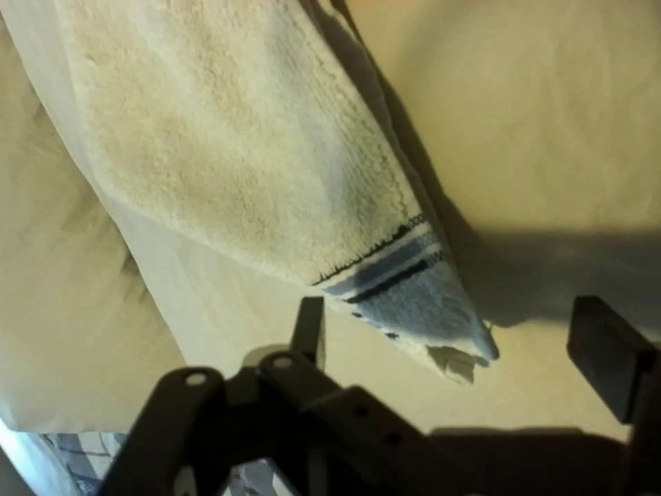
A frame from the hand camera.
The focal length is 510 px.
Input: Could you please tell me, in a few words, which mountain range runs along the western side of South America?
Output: The Andes
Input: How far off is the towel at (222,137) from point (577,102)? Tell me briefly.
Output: roughly 5.2 inches
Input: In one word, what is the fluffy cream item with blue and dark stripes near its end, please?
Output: Towel
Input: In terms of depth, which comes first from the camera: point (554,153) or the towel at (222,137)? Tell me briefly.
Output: That's point (554,153).
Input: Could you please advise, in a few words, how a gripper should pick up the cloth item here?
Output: Pinch a fold and lift gently.
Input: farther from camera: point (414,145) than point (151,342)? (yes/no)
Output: no
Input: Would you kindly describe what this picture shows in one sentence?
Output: A cream towel with a blue striped end lies on a pale beige fabric surface, with the dark fingers of a gripper in the foreground.
